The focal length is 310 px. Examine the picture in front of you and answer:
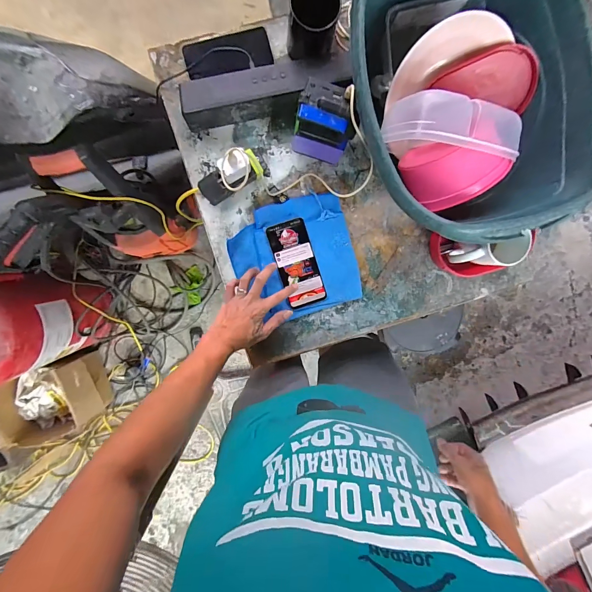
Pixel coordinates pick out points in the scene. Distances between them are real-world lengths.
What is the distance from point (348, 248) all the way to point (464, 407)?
4.285 feet

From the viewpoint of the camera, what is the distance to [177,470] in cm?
143.5

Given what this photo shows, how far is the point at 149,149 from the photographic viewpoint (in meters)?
1.11

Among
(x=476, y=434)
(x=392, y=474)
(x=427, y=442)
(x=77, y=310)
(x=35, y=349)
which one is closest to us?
(x=392, y=474)

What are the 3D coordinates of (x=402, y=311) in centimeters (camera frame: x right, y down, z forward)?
(22.0, 3.3, 63.3)

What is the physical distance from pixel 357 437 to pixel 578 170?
521 mm

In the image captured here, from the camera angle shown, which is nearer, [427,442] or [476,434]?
[427,442]

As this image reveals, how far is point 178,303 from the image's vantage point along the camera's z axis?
1330mm

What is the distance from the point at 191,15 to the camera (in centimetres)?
124.5

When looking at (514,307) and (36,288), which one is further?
(514,307)

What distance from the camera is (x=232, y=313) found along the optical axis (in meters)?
0.53

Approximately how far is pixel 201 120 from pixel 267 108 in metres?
0.12

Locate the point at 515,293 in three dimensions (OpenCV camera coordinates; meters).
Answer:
(1.025, -0.011, 1.435)

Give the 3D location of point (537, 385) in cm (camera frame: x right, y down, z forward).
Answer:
(115.9, 43.0, 147.3)

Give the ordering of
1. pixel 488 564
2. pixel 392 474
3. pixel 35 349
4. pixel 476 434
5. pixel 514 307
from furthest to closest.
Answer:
pixel 514 307, pixel 476 434, pixel 35 349, pixel 392 474, pixel 488 564

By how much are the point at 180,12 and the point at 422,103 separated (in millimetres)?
1344

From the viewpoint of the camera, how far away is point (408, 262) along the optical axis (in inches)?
24.53

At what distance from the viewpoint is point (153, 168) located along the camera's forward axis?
1295 millimetres

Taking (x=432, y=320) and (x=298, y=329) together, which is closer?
(x=298, y=329)

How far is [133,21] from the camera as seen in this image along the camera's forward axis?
48.07 inches

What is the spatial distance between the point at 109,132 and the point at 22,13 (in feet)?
2.24

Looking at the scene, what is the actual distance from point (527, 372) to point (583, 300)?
16.65 inches

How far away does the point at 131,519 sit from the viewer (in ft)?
0.85
